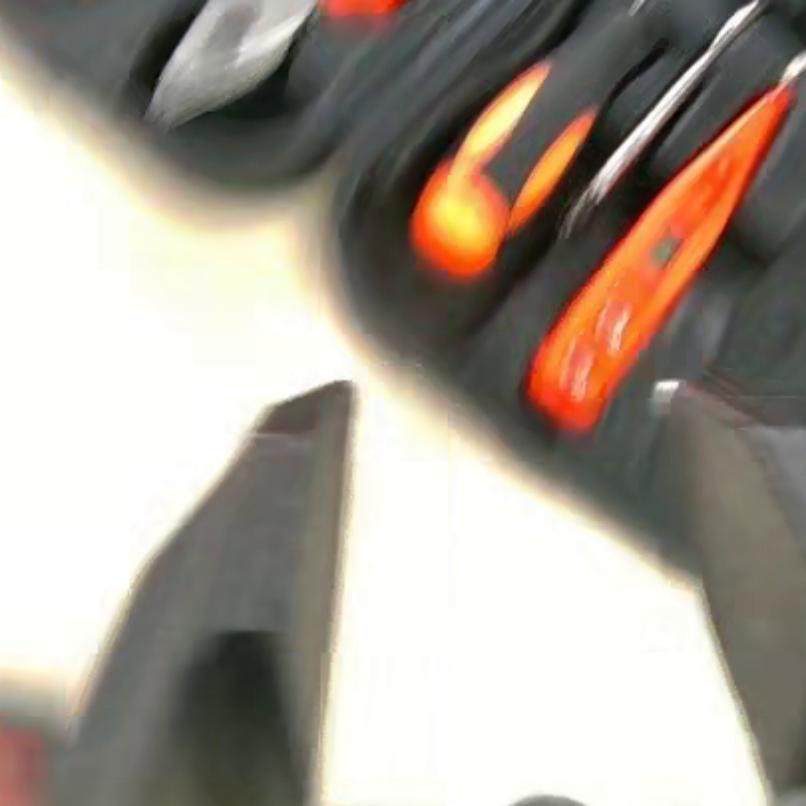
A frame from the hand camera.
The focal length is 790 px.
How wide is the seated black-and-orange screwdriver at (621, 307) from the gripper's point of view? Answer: 0.7 in
